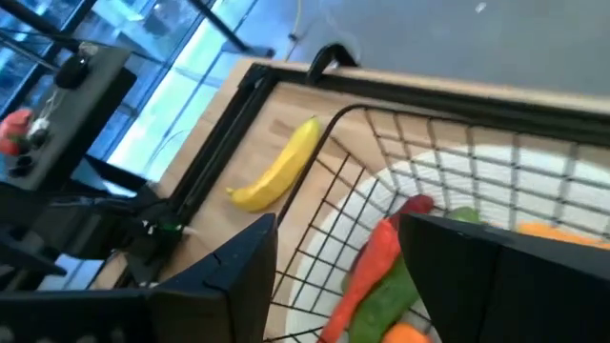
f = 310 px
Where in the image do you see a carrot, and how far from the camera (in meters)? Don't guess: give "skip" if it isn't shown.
(367, 267), 0.272 metres

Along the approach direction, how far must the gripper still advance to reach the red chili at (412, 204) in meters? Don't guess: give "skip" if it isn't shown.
0.183

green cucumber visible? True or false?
True.

